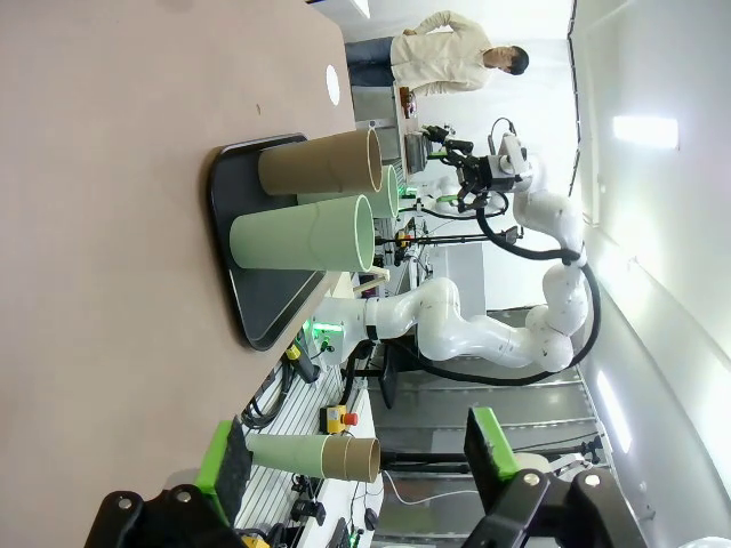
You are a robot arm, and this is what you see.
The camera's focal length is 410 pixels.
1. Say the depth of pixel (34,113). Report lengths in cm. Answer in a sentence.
Pixel (34,113) has a depth from the camera of 20.4 centimetres.
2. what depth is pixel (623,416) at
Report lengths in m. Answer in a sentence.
The camera is separated from pixel (623,416) by 2.903 metres.
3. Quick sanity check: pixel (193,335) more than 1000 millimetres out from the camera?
no
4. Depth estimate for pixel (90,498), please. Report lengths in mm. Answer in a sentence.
From where the picture was taken, pixel (90,498) is about 237 millimetres away.
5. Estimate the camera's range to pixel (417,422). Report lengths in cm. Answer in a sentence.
Relative to the camera, pixel (417,422) sits at a depth of 365.7 centimetres.
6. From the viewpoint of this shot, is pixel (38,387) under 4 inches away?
no
